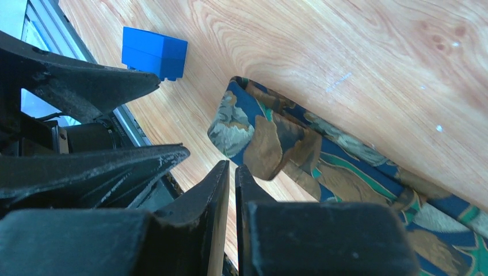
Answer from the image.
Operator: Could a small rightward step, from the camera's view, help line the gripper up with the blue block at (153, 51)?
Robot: no
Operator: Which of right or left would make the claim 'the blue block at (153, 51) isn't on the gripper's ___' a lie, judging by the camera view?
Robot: left
